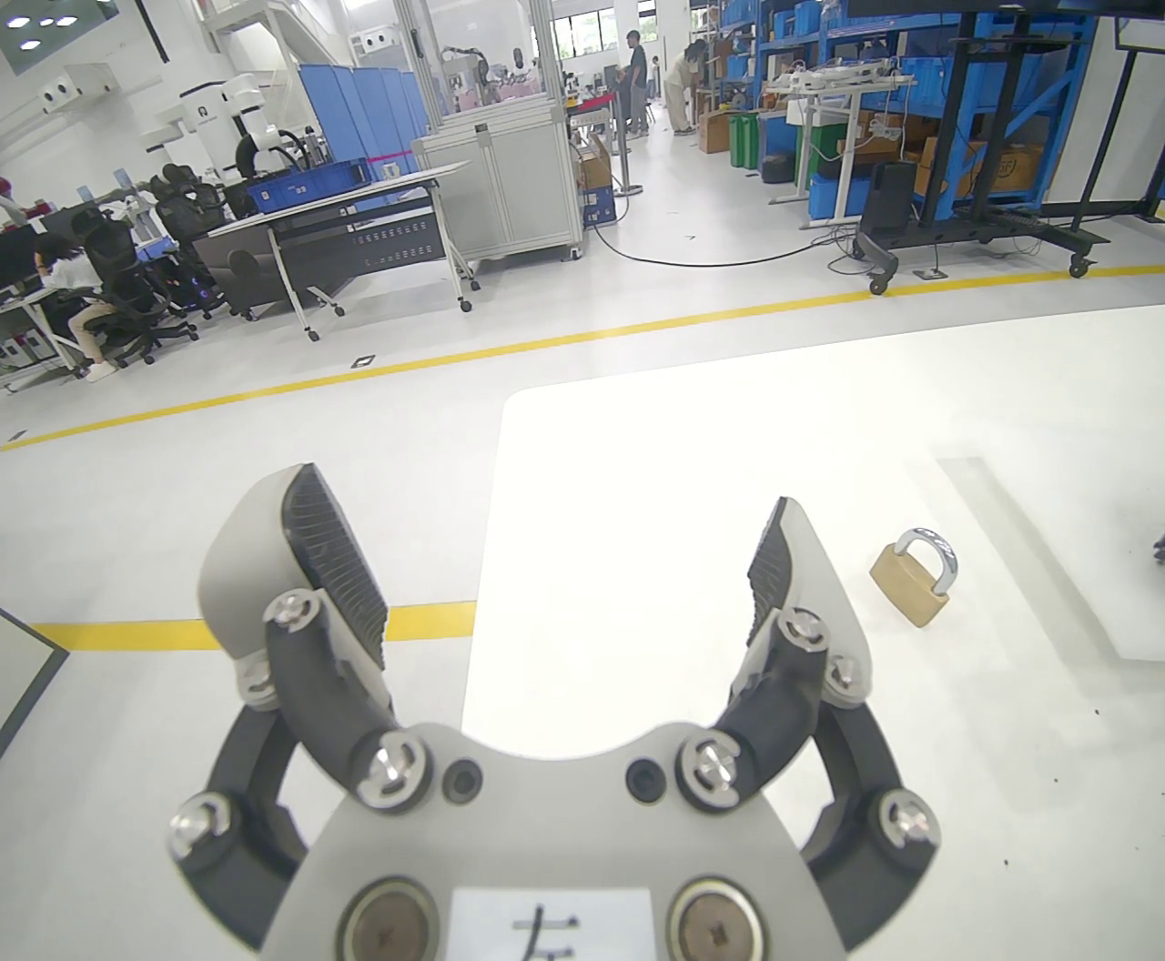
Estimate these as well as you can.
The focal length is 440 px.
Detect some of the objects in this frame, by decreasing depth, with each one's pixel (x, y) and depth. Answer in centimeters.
- cardboard box: [714, 127], 469.9 cm
- blue plastic bin: [736, 66], 457.0 cm
- blue plastic bin: [784, 21], 347.4 cm
- cardboard box: [595, 166], 313.1 cm
- black office chair: [108, 245], 275.2 cm
- blue plastic bin: [823, 191], 253.7 cm
- blue plastic bin: [287, 191], 225.4 cm
- cardboard box: [965, 186], 208.2 cm
- black rolling stand: [983, 221], 187.3 cm
- white folding table: [628, 514], 36.8 cm
- brass padlock: [902, 579], 26.5 cm

